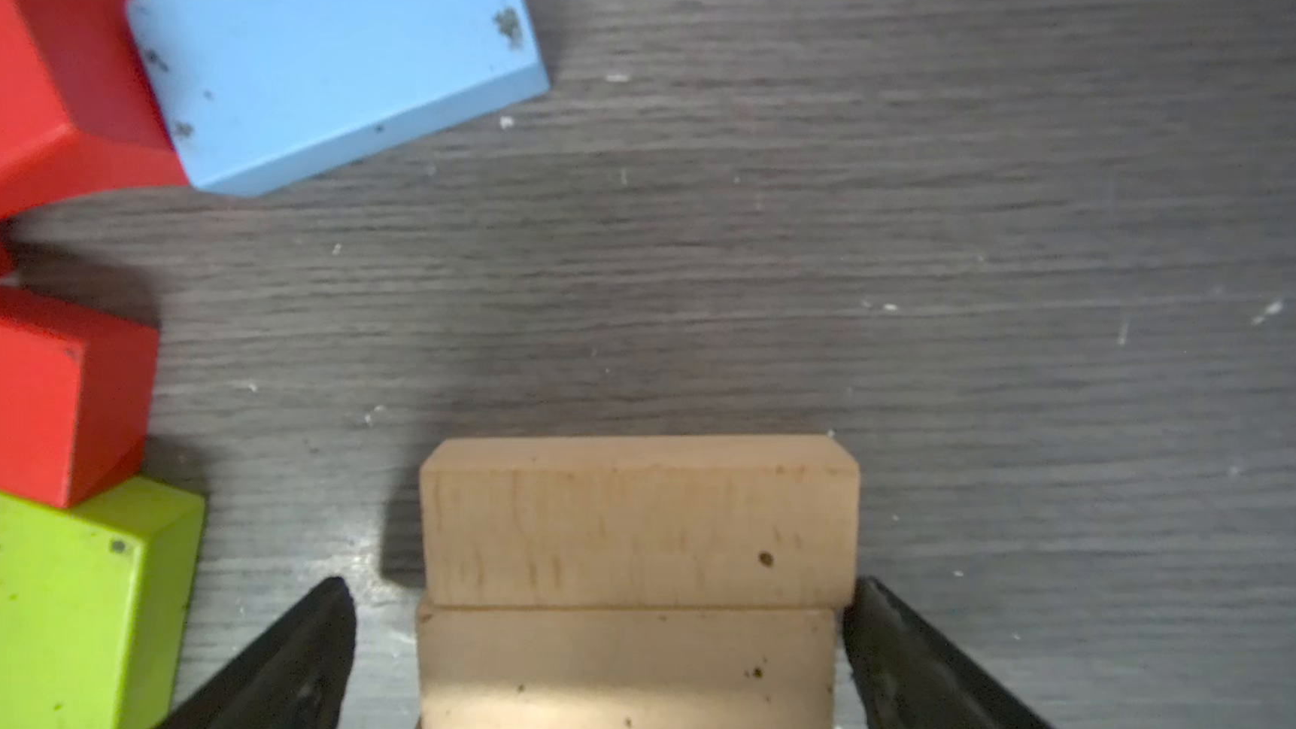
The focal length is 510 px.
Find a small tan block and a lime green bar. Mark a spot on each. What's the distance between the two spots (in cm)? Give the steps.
Small tan block: at (554, 520), depth ~ 8.5 cm
Lime green bar: at (83, 579), depth ~ 9.3 cm
Gap in the image plane ~ 8.9 cm
Depth gap = 9.3 - 8.5 = 0.8 cm
Total distance = sqrt(gap in the image plane**2 + depth gap**2) = sqrt(8.9**2 + 0.8**2) = 8.9 cm
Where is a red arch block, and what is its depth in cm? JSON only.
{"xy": [33, 106], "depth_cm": 6.8}
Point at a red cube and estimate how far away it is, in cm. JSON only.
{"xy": [33, 372], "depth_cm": 8.8}
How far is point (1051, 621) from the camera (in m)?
0.099
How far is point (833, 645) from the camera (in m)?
0.086
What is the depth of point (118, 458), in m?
0.100
